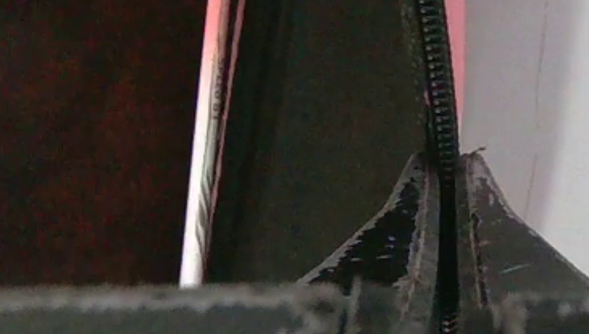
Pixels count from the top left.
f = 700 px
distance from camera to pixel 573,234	21.6 centimetres
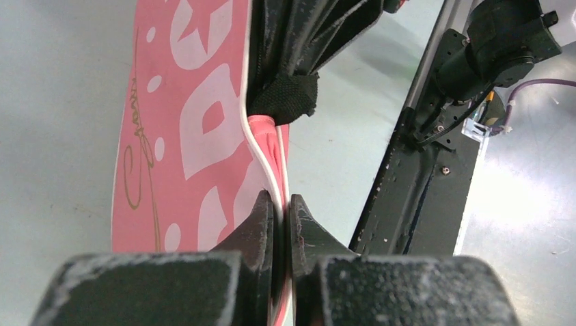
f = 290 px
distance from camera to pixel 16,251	26.6 centimetres
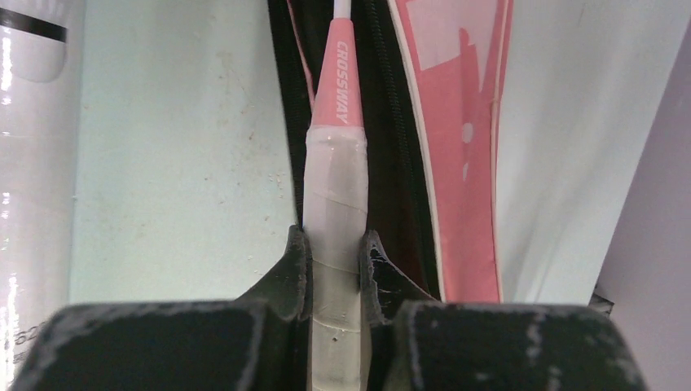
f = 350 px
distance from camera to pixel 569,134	42.4 centimetres
